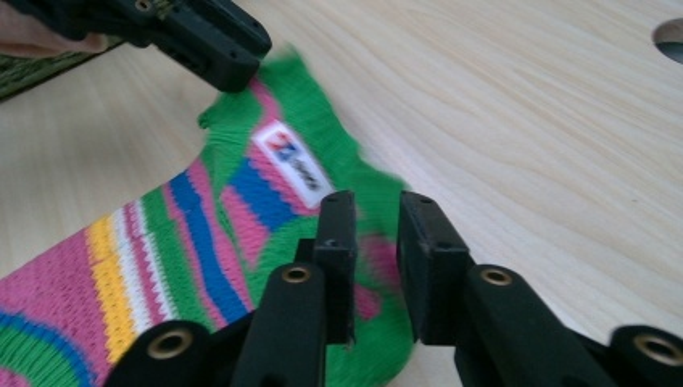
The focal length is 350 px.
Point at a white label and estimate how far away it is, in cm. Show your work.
Location: (276, 141)
Opposite edges: (281, 173), (308, 152)
Span in pixels = √((308 - 281)² + (173 - 152)²) = 34 px
Actual span ≈ 1.5 cm
Distance from the camera = focal length · actual span / span in pixels = 350 · 1.5 / 34 = 15.4 cm
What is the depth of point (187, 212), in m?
0.193
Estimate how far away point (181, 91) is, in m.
0.261
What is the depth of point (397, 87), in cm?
22.8
